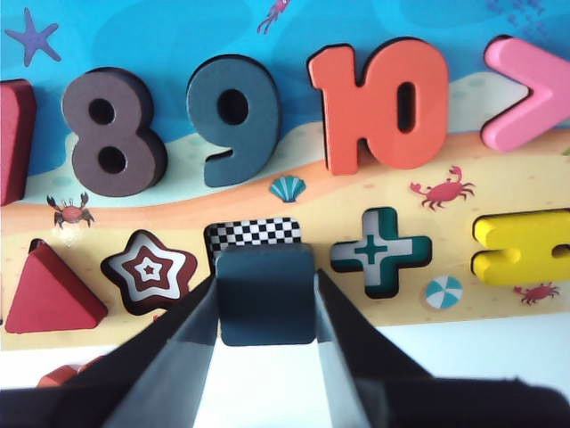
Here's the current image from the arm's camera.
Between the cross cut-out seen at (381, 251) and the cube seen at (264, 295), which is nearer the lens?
the cube
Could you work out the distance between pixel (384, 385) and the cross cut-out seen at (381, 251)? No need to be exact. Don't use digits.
four inches
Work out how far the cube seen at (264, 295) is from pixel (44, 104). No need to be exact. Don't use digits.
four inches
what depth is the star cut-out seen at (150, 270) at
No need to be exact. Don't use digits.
six inches
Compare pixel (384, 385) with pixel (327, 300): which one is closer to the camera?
pixel (384, 385)
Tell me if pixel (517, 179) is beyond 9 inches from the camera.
nope
